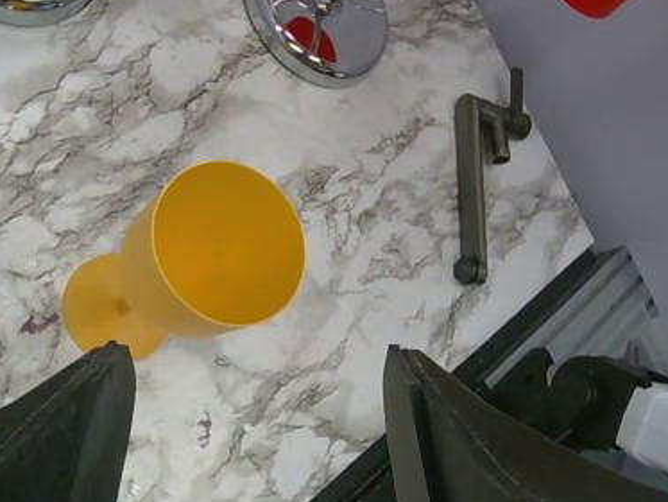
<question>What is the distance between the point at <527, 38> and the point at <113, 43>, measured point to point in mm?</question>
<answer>486 mm</answer>
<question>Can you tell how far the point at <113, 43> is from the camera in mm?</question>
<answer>510 mm</answer>
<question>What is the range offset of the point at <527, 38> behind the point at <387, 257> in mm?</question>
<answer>184 mm</answer>
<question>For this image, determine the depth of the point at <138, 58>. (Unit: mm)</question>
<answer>520 mm</answer>
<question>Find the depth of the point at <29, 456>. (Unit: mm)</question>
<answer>89 mm</answer>
